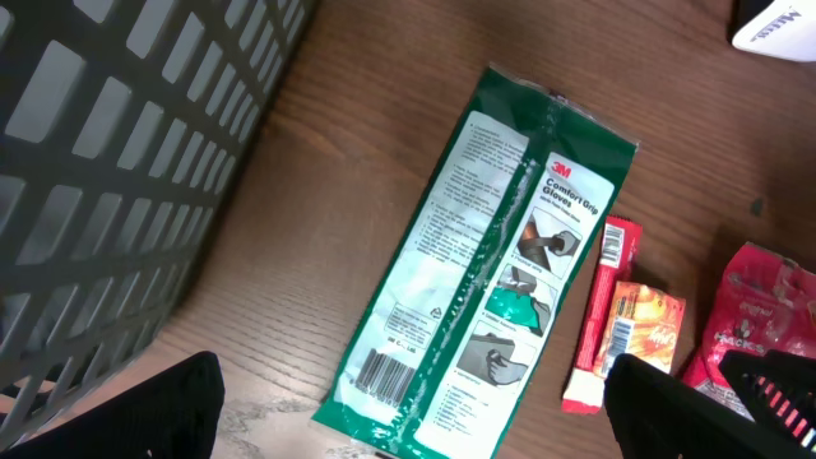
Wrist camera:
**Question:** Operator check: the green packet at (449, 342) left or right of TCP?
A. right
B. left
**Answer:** A.

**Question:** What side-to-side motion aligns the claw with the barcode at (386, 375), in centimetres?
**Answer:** left by 1.7 cm

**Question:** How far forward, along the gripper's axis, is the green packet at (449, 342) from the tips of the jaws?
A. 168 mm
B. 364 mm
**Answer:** A.

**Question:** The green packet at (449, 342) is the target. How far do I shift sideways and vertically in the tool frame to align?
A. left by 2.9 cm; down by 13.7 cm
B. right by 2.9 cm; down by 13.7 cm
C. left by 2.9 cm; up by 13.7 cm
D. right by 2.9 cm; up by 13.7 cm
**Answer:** B.

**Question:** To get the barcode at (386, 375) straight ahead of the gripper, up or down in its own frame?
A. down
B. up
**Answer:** A.

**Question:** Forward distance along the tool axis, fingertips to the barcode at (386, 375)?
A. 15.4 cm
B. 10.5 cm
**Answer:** A.

